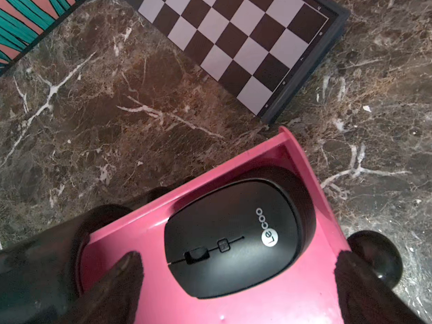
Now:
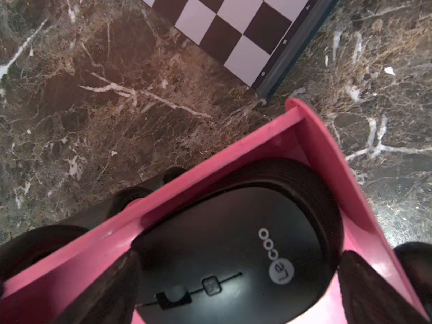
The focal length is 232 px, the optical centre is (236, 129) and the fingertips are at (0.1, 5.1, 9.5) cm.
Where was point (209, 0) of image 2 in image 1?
[228, 49]
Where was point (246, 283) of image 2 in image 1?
[247, 243]
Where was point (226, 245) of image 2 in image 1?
[233, 221]
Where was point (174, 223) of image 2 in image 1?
[198, 204]
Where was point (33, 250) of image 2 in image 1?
[102, 219]
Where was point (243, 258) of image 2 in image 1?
[245, 227]
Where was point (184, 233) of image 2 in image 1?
[206, 211]
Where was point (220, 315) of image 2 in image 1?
[228, 266]
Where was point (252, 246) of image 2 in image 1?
[251, 219]
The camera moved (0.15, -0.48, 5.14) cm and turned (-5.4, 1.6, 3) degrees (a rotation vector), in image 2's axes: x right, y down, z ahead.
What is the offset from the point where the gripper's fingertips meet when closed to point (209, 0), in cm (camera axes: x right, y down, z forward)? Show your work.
In image 1: (228, 49)
Lens distortion: small
Without the rotation = (228, 49) rotated by (5.4, -1.6, -3) degrees = (216, 24)
Parallax in y = 24 − 0 = 24 px
Pixels from centre = 24 − 129 = -105 px
Depth = (focal length × move down − pixels from centre × move ahead) / parallax = (232 × (-0.48) − (-105) × 5.14) / 24 = (-111.36 − (-539.7)) / 24 = 428.34 / 24 = 17.8 cm
Right of the camera ≈ -2.0 cm
Down from the camera ≈ -9.2 cm
From the fingertips = (right, down, depth) − fingertips = (-2.0, -9.2, 17.8) − (0.1, 5.1, 9.5) = (-2.1, -14.3, 8.3) cm
Is that point where the fingertips would close? no
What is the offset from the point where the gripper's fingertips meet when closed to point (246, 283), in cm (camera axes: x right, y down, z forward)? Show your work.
In image 1: (247, 243)
Lens distortion: small
Without the rotation = (247, 243) rotated by (5.4, -1.6, -3) degrees = (245, 216)
Parallax in y = 216 − 283 = -67 px
Pixels from centre = 216 − 129 = 87 px
Depth = (focal length × move down − pixels from centre × move ahead) / parallax = (232 × (-0.48) − 87 × 5.14) / (-67) = (-111.36 − 447.18) / (-67) = -558.54 / (-67) = 8.3 cm
Right of the camera ≈ 0.4 cm
Down from the camera ≈ 5.1 cm
From the fingertips = (right, down, depth) − fingertips = (0.4, 5.1, 8.3) − (0.1, 5.1, 9.5) = (0.3, 0.0, -1.2) cm
Is that point where the fingertips would close? yes
